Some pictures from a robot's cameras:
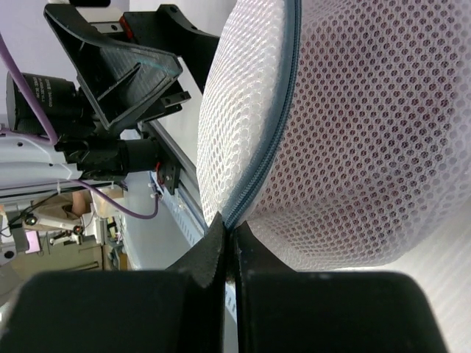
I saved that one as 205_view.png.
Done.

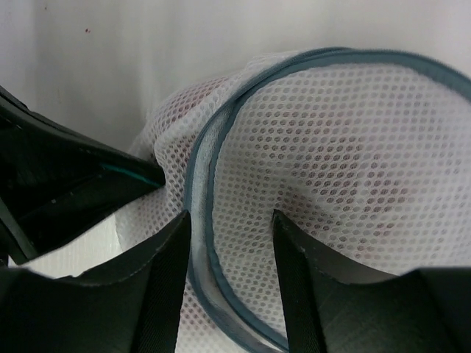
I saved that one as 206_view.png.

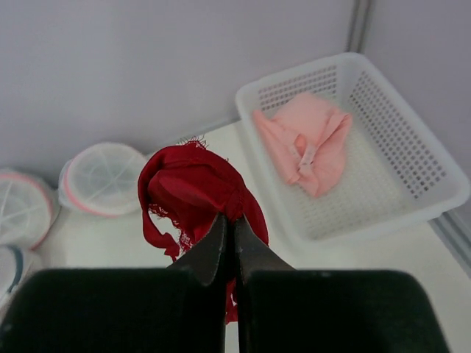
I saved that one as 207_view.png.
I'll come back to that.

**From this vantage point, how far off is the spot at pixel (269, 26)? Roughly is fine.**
0.50 m.

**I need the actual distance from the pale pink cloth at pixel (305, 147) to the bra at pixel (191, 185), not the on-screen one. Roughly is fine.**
0.42 m.

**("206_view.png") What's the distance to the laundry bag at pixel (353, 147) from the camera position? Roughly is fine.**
0.14 m.

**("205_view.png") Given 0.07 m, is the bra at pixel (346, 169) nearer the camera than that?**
No.

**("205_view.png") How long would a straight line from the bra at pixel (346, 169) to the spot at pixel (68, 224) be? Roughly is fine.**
1.56 m.

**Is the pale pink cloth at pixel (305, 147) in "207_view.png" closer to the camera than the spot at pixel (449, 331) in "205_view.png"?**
No.

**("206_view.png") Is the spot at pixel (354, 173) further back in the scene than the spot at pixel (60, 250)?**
No.

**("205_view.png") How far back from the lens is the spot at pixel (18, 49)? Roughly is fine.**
0.62 m.

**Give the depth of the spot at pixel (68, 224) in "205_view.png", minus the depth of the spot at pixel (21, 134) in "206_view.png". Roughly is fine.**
1.28 m.

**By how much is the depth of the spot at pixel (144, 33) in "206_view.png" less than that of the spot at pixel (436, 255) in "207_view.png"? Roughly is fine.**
0.26 m.

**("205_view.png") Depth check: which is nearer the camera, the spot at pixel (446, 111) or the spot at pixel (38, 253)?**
The spot at pixel (446, 111).

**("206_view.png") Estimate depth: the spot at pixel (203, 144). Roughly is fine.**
0.15 m.

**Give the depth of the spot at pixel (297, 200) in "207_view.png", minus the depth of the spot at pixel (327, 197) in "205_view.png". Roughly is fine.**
0.39 m.

